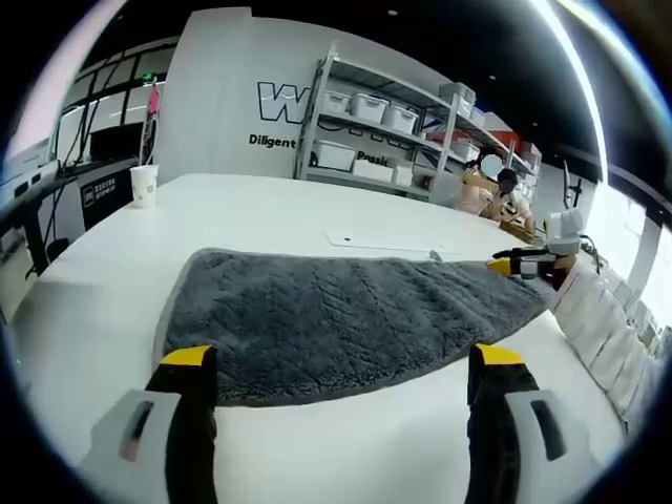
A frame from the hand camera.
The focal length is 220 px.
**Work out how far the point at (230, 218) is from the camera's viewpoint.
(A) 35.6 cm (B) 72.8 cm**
A

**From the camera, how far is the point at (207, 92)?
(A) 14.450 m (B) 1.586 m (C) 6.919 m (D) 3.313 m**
B

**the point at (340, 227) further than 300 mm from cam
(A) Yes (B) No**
A

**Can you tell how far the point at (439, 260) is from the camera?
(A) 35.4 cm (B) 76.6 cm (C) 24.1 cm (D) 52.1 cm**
A

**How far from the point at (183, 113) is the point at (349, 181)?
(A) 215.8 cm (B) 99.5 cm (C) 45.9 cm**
A

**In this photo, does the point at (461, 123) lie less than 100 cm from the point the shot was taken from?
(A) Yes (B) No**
B

